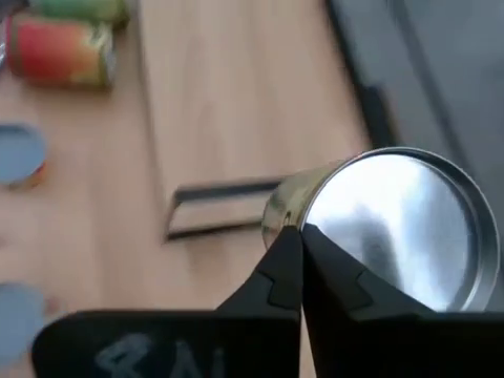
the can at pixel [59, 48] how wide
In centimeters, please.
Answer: 6.6
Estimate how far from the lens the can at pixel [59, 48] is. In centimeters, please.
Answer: 35.1
